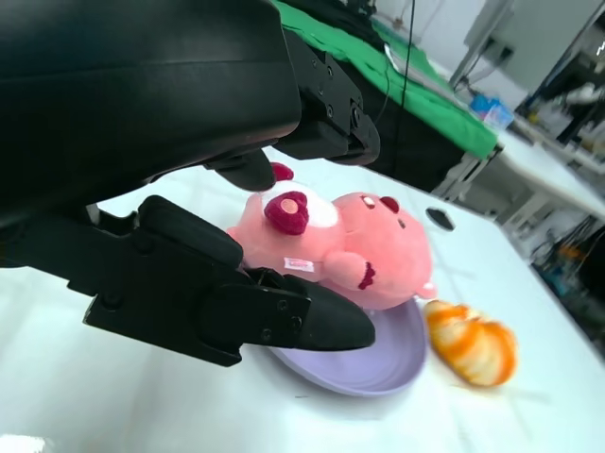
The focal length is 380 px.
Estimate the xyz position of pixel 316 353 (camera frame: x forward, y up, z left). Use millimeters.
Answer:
(320, -109, -7)

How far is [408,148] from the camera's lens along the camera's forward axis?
3.164 feet

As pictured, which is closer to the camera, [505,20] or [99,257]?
[99,257]

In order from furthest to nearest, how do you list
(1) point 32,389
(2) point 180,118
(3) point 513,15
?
(3) point 513,15 → (1) point 32,389 → (2) point 180,118

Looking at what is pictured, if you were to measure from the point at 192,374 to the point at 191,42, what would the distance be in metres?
0.245

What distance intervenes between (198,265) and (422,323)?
330 millimetres

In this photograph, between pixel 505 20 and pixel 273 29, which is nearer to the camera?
pixel 273 29

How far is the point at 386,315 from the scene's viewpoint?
392 millimetres

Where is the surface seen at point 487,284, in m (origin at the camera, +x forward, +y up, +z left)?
(0.575, -0.090, -0.277)

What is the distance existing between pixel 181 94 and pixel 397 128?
0.921 metres

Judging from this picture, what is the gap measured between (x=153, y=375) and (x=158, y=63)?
0.238 m

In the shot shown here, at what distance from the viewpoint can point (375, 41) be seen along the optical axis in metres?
1.057

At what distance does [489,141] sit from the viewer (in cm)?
96.6

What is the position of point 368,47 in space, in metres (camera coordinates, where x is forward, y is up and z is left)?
(0.970, 0.467, -0.157)

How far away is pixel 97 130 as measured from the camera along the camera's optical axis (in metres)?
0.057

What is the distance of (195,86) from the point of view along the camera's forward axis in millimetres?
66

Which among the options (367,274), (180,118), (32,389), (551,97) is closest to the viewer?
(180,118)

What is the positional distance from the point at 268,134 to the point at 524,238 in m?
2.697

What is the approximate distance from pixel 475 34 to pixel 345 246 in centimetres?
149.7

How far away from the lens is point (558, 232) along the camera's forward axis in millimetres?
2284

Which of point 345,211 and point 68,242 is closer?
point 68,242

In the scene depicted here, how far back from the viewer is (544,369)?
47.8cm

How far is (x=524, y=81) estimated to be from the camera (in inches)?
50.54
